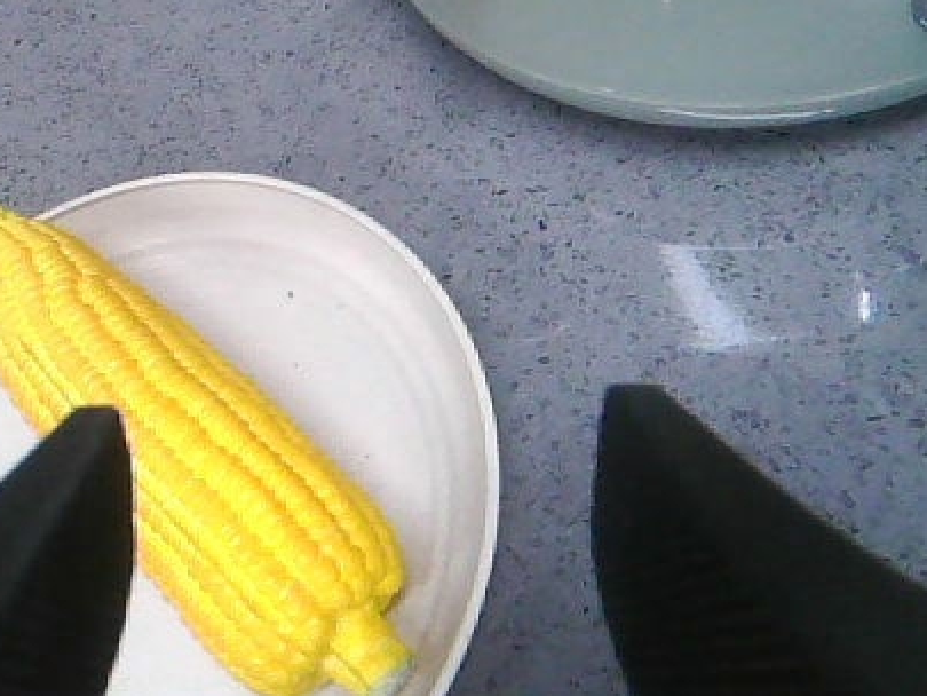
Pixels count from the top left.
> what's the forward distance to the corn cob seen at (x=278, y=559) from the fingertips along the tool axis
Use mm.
112 millimetres ahead.
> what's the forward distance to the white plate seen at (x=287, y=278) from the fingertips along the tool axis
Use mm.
210 millimetres ahead.
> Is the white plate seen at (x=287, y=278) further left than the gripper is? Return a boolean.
true
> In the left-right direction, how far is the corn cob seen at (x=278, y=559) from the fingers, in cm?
Probably 1.7 centimetres to the left.
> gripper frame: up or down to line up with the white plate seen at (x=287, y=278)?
The gripper should go down.
